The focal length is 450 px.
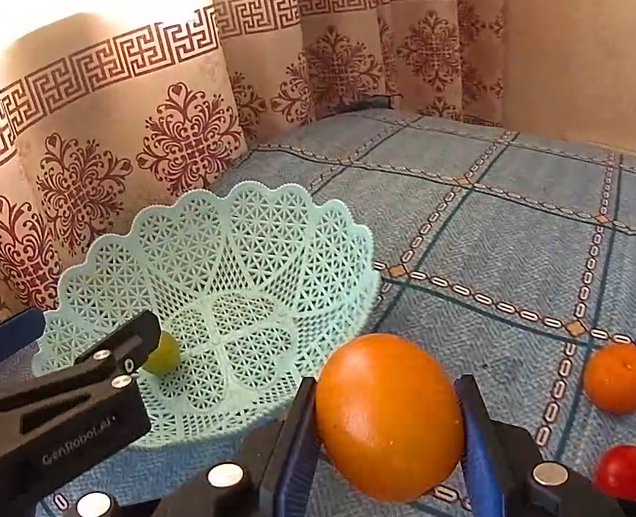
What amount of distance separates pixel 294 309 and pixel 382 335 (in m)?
0.190

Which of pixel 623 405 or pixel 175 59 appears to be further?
pixel 175 59

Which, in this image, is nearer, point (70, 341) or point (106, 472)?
point (106, 472)

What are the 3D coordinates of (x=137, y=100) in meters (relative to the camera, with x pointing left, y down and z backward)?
(0.196, -0.166, -0.436)

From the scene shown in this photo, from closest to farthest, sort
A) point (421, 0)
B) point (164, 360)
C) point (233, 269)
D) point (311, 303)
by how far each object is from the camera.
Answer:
point (164, 360)
point (311, 303)
point (233, 269)
point (421, 0)

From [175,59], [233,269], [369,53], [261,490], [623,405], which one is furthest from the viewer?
[369,53]

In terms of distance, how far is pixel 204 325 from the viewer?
0.990 ft

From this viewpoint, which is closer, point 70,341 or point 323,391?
point 323,391

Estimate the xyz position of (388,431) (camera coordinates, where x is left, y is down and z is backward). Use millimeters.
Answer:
(-15, 37, -92)

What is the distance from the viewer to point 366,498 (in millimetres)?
194

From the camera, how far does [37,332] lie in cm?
22.4

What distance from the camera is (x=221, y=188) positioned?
1.499ft

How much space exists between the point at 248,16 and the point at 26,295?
39.1cm

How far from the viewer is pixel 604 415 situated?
0.646 feet

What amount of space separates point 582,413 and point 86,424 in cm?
23.1

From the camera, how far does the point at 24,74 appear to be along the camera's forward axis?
1.142ft

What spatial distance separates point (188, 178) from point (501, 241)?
0.338m

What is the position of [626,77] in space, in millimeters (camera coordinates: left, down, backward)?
(-685, -429, -799)

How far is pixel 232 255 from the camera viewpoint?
0.340 m

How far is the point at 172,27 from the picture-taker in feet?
1.296

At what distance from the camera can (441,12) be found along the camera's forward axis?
2.190 feet

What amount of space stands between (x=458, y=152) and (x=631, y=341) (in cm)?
27.4

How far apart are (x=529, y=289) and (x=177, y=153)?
376 mm
